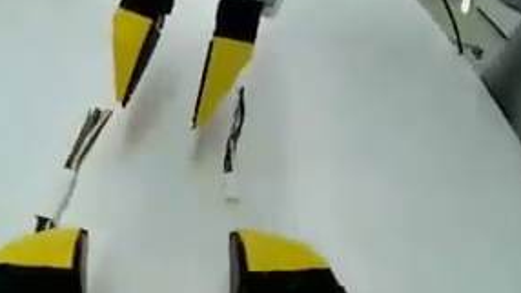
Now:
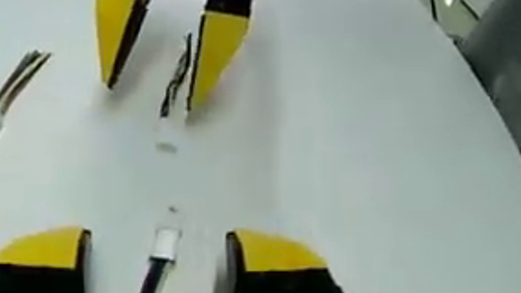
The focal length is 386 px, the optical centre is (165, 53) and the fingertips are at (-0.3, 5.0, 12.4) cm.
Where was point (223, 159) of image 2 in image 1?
[236, 179]
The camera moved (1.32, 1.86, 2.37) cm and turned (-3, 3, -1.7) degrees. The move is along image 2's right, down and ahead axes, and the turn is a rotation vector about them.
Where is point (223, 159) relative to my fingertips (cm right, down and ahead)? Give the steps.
Match in image 1: (236, 179)
Lens distortion: too large to triangulate
Depth ≈ 17.6 cm
Right of the camera ≈ 2.7 cm
Down from the camera ≈ 5.0 cm
From the fingertips = (right, down, depth) − fingertips = (2.7, 5.0, 17.6) − (-0.3, 5.0, 12.4) = (3.0, 0.0, 5.2) cm
Between the fingers? no
